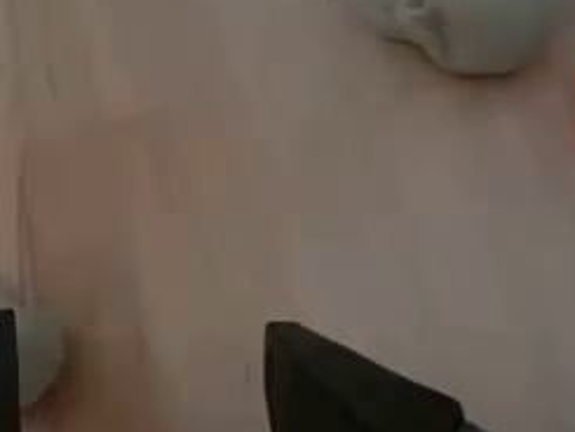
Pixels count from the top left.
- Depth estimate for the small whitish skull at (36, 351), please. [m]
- 0.120 m
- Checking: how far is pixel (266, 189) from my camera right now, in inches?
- 5.5 in
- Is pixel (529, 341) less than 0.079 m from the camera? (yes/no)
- No
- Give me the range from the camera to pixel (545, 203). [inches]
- 5.2 in
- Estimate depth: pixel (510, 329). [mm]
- 125 mm
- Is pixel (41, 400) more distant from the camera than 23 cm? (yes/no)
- No
